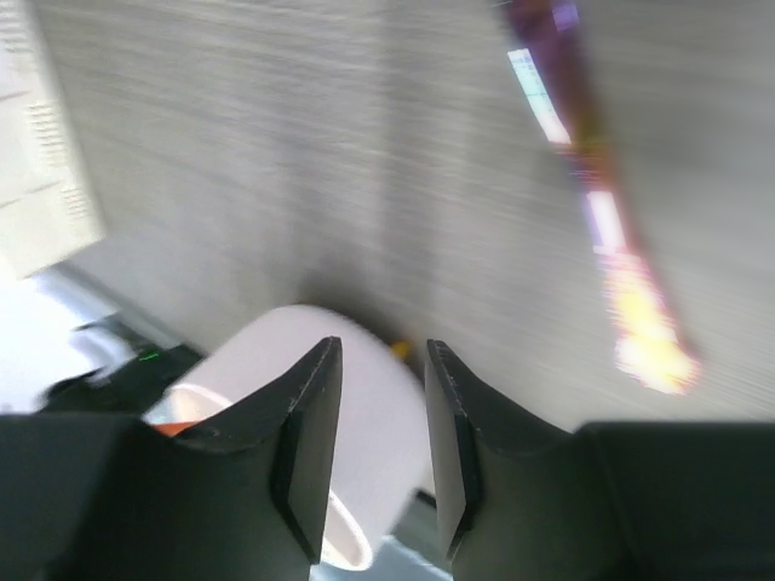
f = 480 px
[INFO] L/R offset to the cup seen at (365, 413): left 10 millimeters
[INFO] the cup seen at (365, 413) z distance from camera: 243 millimeters
